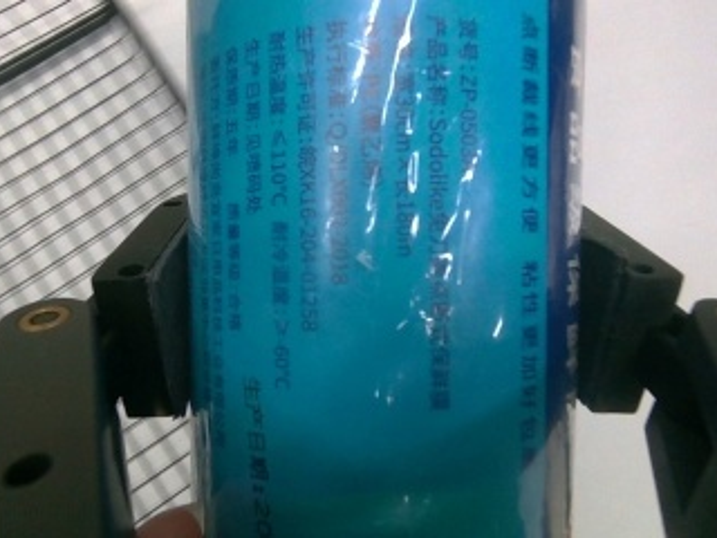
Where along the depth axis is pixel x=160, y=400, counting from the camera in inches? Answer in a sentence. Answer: It's about 3.2 inches away.
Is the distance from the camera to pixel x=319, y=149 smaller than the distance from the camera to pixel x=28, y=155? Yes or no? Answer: yes
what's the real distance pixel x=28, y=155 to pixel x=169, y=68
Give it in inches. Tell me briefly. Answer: Roughly 3.4 inches in a straight line.
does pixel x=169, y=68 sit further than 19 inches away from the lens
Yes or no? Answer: no
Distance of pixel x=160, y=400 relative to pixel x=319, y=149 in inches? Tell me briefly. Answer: Straight line: 2.0 inches.
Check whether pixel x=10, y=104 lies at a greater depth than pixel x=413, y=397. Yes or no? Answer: yes
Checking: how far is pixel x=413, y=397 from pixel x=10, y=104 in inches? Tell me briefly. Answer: Approximately 11.2 inches.
